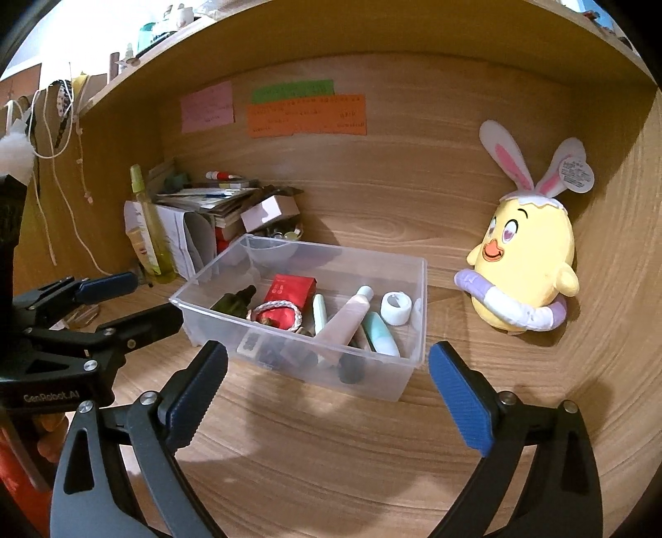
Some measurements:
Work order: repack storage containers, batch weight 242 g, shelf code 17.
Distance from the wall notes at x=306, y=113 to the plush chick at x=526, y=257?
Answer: 14.1 in
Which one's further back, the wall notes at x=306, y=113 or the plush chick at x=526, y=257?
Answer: The wall notes
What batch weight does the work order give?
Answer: 242 g
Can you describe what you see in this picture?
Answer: Gripper jaws with blue pads reach into a wood-grain nook holding a clear plastic container of small items, a yellow plush toy with bunny ears, a cluttered pile of papers, and colored notes stuck to the back wall.
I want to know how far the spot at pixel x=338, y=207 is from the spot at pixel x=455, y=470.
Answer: 15.4 in
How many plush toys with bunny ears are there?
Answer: There is one.
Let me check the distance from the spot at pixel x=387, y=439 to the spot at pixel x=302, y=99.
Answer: 17.5 in
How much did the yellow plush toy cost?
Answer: I can't tell its price from the photo.
